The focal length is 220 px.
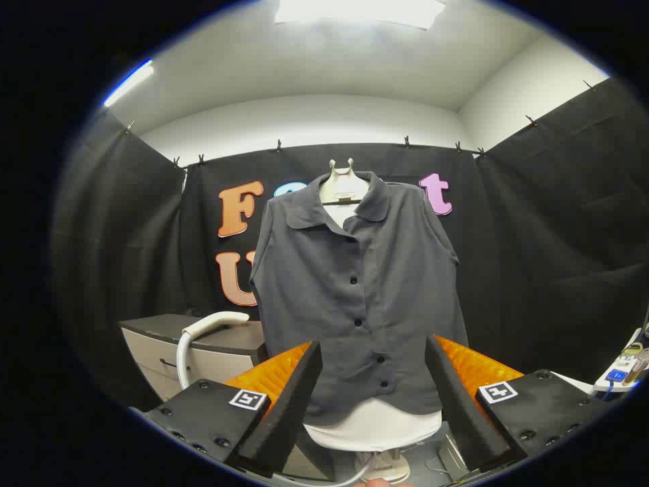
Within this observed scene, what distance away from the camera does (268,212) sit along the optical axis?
0.531 metres

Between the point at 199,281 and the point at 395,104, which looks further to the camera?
the point at 395,104

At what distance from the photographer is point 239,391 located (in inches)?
2.69

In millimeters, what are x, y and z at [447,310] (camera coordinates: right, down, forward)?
(245, 158, 378)

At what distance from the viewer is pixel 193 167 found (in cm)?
134.1

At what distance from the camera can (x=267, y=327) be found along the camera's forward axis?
1.370 feet

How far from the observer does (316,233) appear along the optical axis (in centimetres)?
48.5

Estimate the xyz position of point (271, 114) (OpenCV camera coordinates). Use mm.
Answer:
(-510, -1222, 1525)

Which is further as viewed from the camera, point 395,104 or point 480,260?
point 395,104

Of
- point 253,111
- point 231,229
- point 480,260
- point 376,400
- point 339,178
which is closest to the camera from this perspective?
point 376,400

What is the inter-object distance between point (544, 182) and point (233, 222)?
1.692 m

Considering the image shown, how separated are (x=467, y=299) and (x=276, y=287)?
3.249ft

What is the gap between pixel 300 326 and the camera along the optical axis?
423 mm

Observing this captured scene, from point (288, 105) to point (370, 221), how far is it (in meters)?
1.759

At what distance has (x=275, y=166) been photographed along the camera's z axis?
125.8 cm

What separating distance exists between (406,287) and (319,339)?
219mm

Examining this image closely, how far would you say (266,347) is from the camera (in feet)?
1.408

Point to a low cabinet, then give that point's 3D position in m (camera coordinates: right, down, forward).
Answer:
[203,352], at (-0.301, 0.277, 0.403)

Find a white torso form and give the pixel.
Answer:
(372, 426)

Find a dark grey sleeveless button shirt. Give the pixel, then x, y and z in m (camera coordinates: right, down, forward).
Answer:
(357, 297), at (0.064, 0.123, 0.427)
